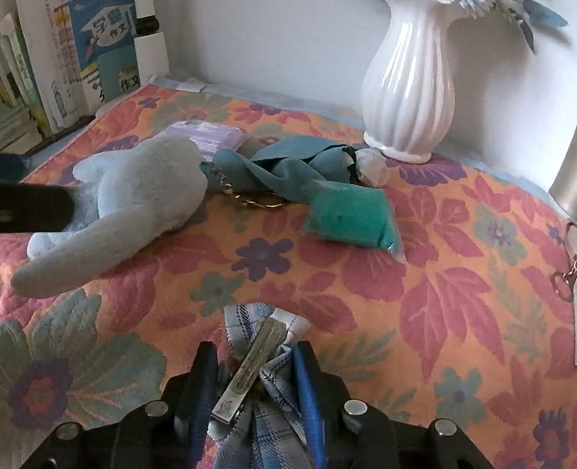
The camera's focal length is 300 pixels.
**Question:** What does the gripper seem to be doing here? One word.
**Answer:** Grasping

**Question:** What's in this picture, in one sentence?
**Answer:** A dark gripper is at a bunched plaid cloth on an orange floral covering, with a plush toy, small packets and a white vase behind it.

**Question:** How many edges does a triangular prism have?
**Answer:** Nine edges

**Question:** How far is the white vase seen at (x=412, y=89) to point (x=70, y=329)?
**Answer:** 304 mm

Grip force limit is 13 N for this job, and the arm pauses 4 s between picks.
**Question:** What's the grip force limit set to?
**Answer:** 13 N

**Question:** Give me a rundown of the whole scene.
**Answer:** A table or similar surface is covered with an orange floral cloth, with a grey plush toy, a teal cloth item, a small green packet and a purple pack toward the back. A white fluted vase stands by the wall and some books are at the upper left. Dark gripper fingers at the bottom are around a bunched blue-grey plaid cloth.

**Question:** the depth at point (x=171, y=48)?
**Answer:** 415 mm

